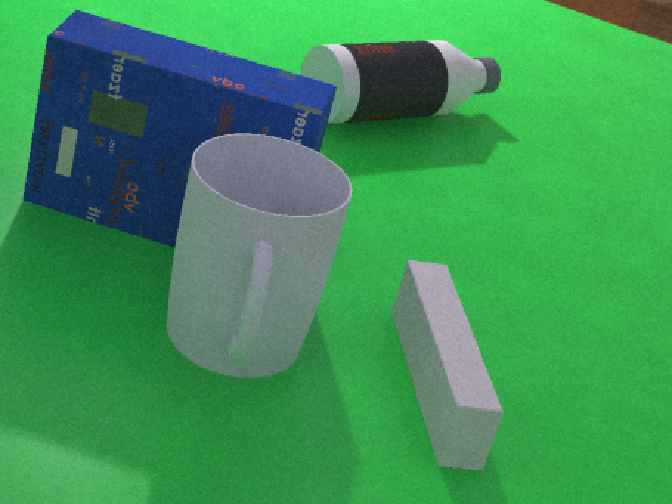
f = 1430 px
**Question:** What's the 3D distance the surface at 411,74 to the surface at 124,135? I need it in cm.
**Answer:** 30.2 centimetres

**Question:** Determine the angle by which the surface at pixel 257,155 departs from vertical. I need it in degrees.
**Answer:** 0°

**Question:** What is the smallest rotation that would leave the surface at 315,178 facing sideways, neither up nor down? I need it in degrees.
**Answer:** 0°

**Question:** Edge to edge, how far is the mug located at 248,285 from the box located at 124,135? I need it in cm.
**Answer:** 2.8 centimetres

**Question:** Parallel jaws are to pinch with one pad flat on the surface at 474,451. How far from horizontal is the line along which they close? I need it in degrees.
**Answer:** 0°

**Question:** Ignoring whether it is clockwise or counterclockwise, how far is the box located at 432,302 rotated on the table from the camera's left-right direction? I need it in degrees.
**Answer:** 82°

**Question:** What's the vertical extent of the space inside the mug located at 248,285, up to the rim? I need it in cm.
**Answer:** 10.6 centimetres

